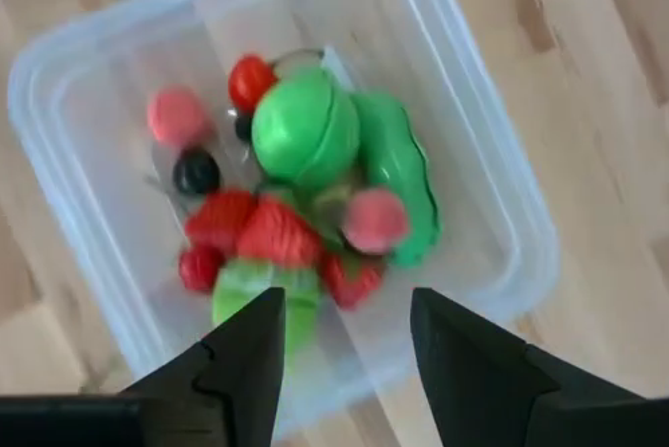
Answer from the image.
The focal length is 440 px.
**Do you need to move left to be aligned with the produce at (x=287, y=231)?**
yes

